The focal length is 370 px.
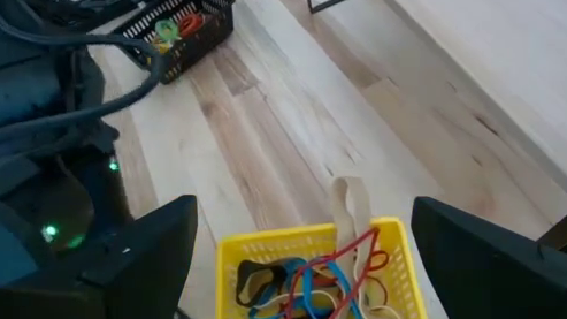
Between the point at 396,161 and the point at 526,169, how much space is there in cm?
11.7

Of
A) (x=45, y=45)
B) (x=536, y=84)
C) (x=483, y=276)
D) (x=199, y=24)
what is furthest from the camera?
(x=199, y=24)

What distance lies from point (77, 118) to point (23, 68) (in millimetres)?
45

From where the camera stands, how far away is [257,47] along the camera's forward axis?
51.5 cm

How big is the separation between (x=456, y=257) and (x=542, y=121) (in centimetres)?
17.9

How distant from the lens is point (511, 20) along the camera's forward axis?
26.2cm

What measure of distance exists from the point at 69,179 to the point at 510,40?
0.293m

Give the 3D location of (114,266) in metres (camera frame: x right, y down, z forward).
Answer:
(-0.029, 0.018, 0.064)

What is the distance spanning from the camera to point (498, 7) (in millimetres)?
271

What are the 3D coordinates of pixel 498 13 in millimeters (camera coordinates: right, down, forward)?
(154, -105, 268)

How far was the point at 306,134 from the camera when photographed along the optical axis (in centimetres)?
42.6

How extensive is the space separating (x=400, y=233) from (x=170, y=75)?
0.364 metres

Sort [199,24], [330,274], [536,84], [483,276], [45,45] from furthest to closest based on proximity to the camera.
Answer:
[199,24] → [330,274] → [536,84] → [45,45] → [483,276]

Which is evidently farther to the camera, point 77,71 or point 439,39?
point 439,39

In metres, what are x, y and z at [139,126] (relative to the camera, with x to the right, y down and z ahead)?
(-0.189, -0.044, 0.482)

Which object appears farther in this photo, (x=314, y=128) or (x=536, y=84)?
(x=314, y=128)

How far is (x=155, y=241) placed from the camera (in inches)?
3.01

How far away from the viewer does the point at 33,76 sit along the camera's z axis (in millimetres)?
211

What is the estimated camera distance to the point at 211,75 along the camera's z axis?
0.504 meters

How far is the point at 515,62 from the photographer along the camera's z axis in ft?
0.800

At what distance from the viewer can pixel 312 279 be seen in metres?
0.312

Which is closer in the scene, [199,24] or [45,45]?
[45,45]

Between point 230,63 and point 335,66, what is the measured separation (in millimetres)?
144
